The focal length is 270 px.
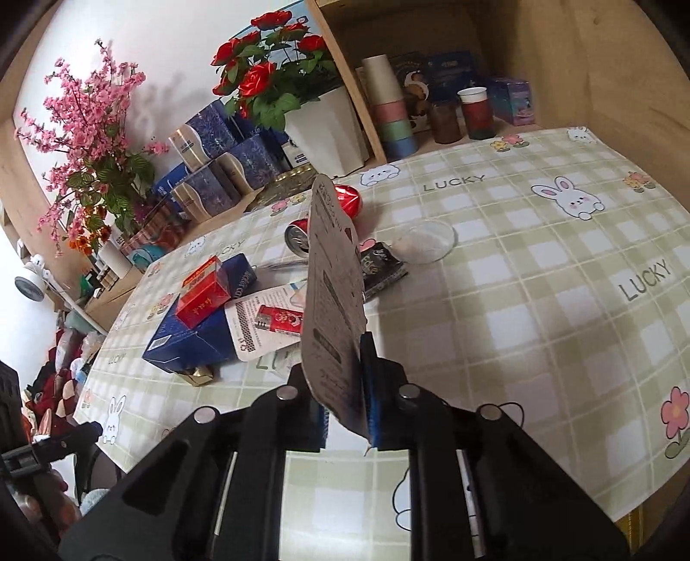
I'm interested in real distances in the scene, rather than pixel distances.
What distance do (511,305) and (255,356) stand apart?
0.217m

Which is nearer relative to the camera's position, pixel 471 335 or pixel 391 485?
pixel 391 485

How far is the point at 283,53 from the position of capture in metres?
0.451

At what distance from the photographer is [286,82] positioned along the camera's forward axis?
1.286 feet

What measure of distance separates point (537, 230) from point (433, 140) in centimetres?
43.5

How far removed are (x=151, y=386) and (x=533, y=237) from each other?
1.653 feet

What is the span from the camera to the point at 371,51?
56.2cm

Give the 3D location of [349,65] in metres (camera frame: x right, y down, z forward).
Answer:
(0.008, -0.389, 0.376)

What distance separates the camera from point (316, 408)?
0.233 feet

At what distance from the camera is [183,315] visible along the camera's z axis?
220 millimetres

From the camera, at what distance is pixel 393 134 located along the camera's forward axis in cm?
48.8

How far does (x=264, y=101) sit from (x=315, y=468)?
21.58 inches

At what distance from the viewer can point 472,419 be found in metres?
0.063

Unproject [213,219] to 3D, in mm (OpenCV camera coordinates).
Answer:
(-435, -190, 786)

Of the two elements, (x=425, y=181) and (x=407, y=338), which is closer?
(x=407, y=338)

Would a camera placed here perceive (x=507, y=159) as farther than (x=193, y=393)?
Yes

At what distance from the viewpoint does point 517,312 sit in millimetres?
174

